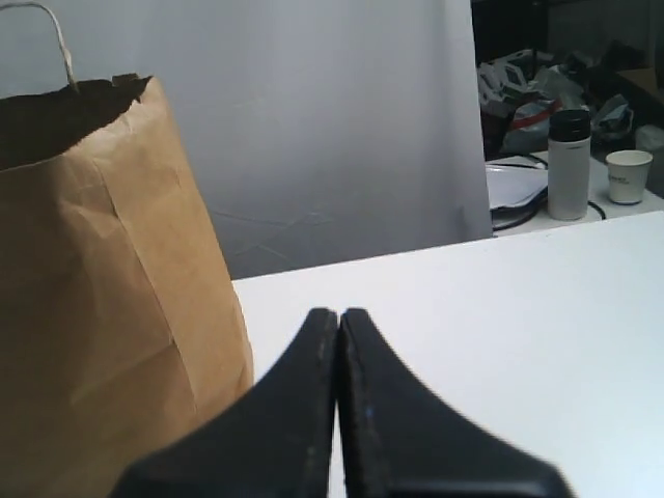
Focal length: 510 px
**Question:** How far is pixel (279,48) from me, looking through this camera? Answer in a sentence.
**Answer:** In this image, the depth of pixel (279,48) is roughly 30.7 in.

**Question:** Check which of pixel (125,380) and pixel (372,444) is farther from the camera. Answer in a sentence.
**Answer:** Between pixel (125,380) and pixel (372,444), the object deeper in the scene is pixel (125,380).

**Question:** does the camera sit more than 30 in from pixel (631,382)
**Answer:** No

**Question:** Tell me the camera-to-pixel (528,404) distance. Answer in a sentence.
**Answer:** From the viewpoint of this photo, pixel (528,404) is 15.6 in away.

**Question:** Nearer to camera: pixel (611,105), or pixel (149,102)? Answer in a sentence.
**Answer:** Comparing pixel (611,105) and pixel (149,102), the smaller distance from the camera belongs to pixel (149,102).

